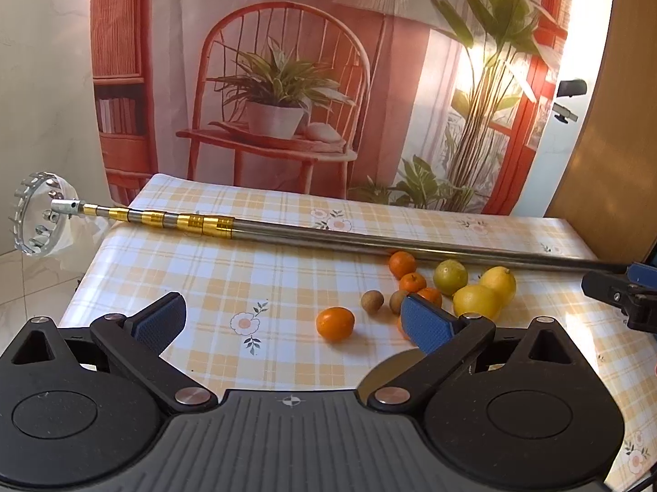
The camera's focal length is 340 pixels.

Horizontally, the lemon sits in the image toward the right.
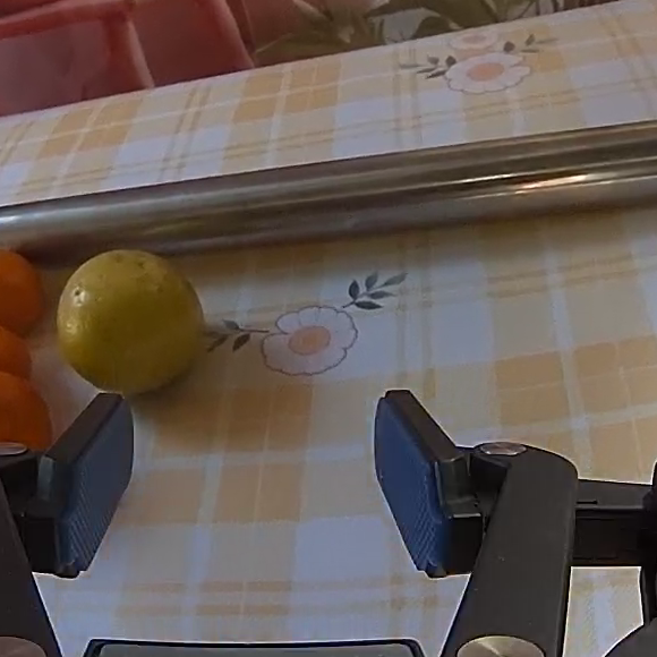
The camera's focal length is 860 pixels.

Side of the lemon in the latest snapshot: left.
